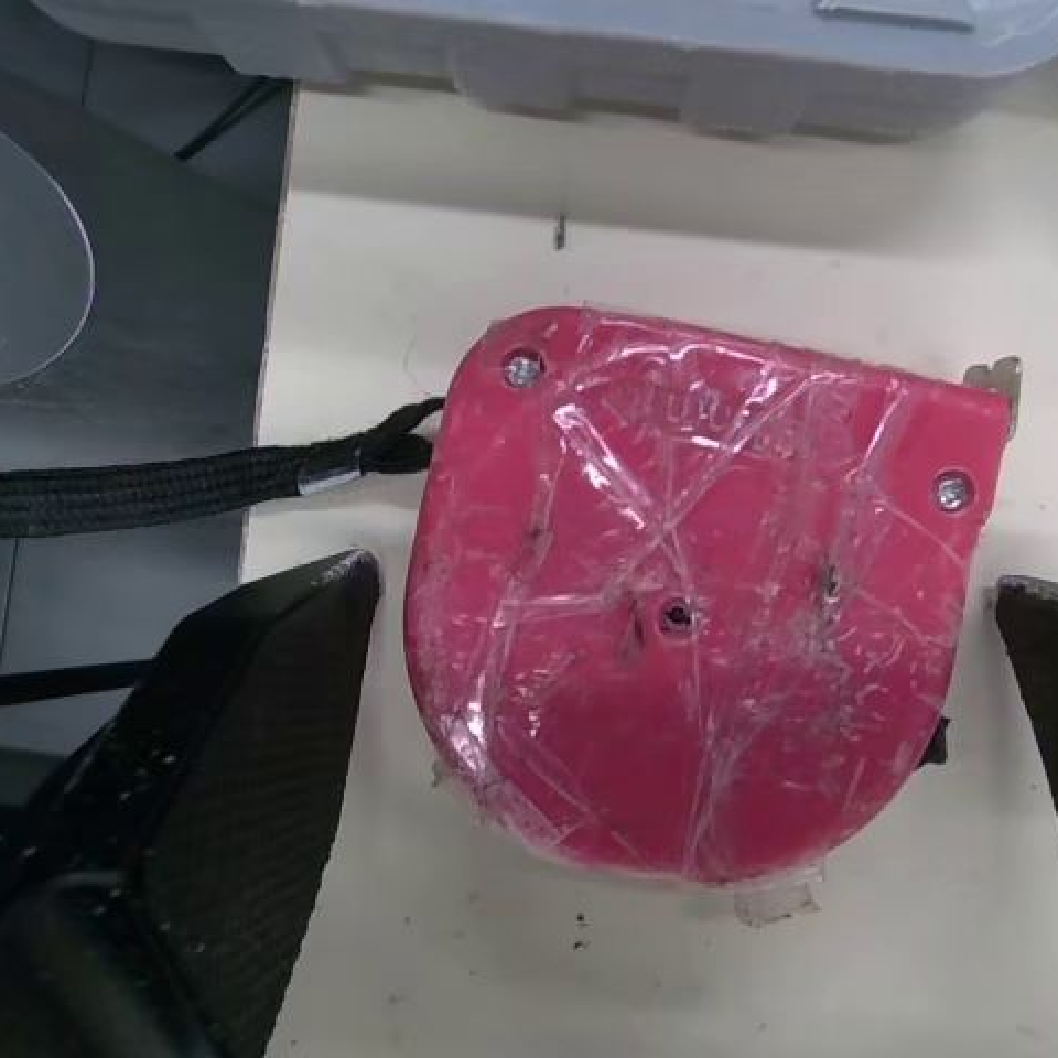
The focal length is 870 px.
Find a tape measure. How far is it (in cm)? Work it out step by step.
Pixel: (695, 598)
Edges: (412, 546), (950, 669)
Size in the image = √((950 − 412)² + (669 − 546)²) = 552 px
Actual size ≈ 5.6 cm
Distance = focal length × actual size ÷ size in the image = 870 × 5.6 ÷ 552 = 8.8 cm
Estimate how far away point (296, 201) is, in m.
0.103
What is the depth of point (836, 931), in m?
0.103
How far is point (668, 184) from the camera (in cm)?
10.4
